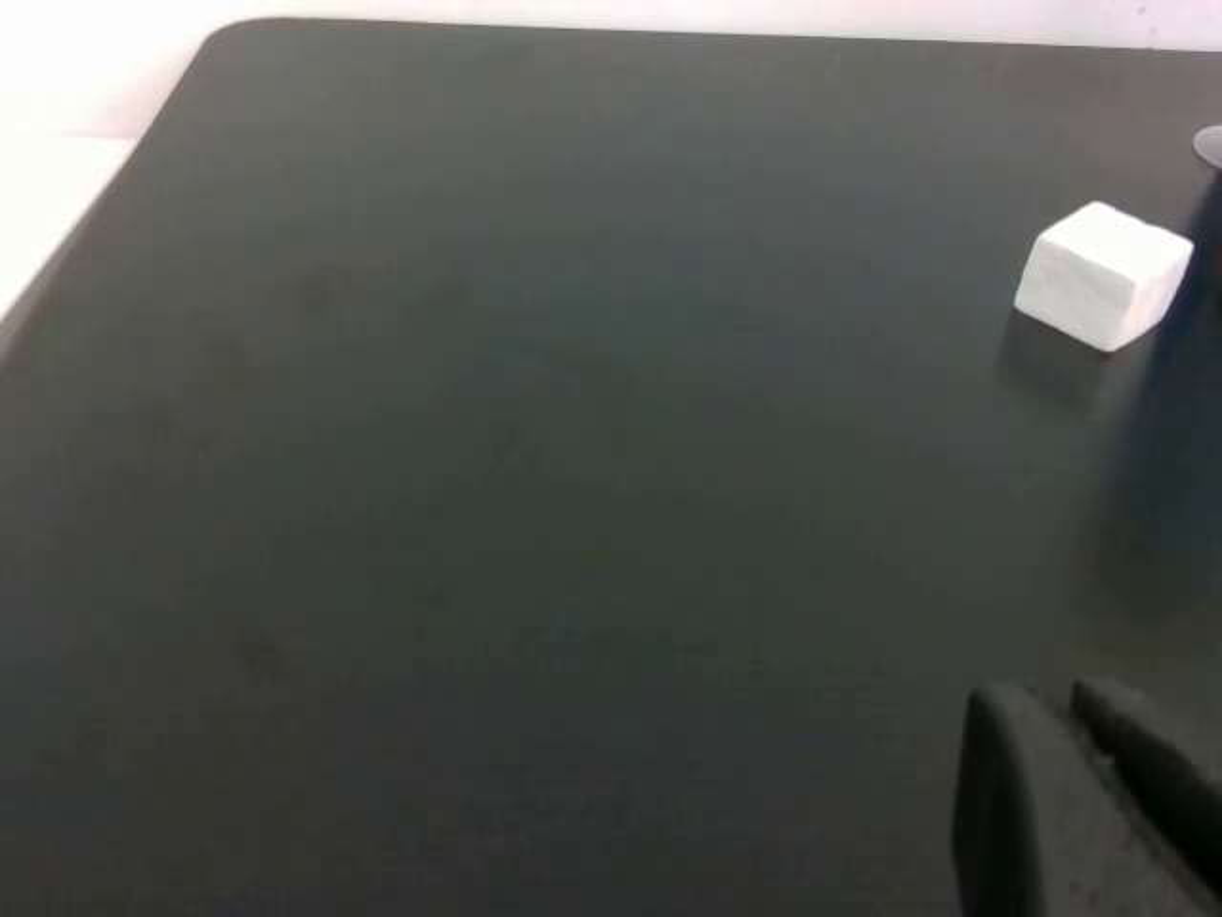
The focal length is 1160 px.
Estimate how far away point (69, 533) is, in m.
0.271
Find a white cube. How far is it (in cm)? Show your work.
Position in the image: (1104, 272)
Opposite edges: (1034, 249), (1170, 305)
Span in pixels = √((1170 - 1034)² + (305 - 249)²) = 147 px
Physical span ≈ 4.7 cm
Distance from the camera = focal length × physical span / span in pixels = 1160 × 4.7 / 147 = 37.1 cm
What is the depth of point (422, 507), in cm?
28.5
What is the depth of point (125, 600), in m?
0.256
